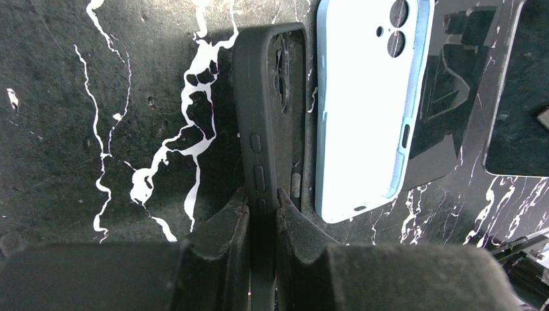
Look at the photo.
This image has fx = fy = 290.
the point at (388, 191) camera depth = 234 millimeters.
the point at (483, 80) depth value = 242 millimeters.
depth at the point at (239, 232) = 89 millimeters.
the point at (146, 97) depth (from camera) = 131 millimeters.
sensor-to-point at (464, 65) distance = 220 millimeters.
